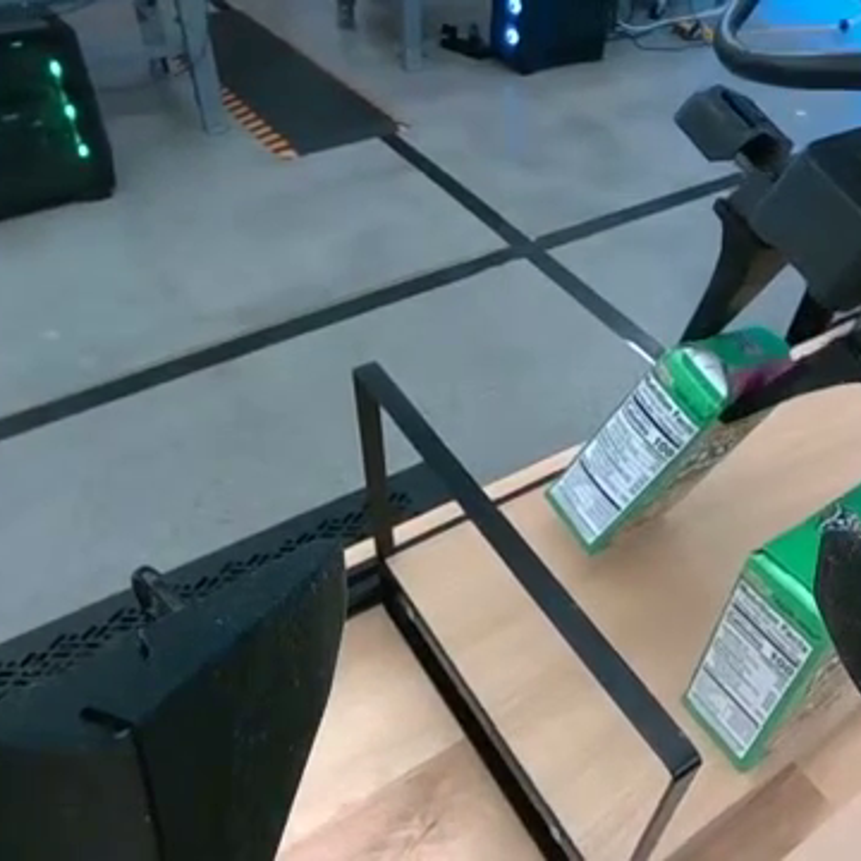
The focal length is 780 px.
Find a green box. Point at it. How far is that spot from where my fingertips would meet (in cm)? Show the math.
Where the fingertips would meet: at (577, 573), depth ≈ 11.0 cm
Green box: at (668, 438), depth ≈ 35.5 cm
Forward = object depth − fingertip depth = 35.5 − 11.0 = 24.5 cm
Right of the fingertips ≈ 6.4 cm
Down from the fingertips ≈ -1.9 cm
Total distance = √(forward² + right² + down²) = √(24.5² + 6.4² + (-1.9)²) = 25.4 cm
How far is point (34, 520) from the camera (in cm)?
151.6
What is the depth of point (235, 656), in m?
0.076
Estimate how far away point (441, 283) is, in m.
2.172
